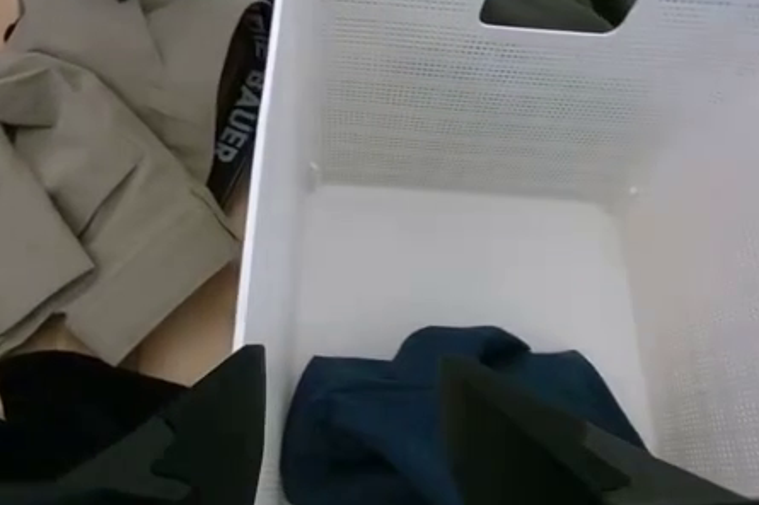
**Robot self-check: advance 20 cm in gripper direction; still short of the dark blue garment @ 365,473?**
no

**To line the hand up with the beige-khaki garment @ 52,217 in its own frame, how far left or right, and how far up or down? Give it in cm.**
18.0 cm left, 3.6 cm down

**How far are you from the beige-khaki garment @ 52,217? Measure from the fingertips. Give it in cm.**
about 32.4 cm

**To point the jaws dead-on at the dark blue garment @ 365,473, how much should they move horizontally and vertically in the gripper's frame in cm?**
2.6 cm right, 15.6 cm down

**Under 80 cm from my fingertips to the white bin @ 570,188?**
yes

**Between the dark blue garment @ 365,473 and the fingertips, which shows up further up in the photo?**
the fingertips

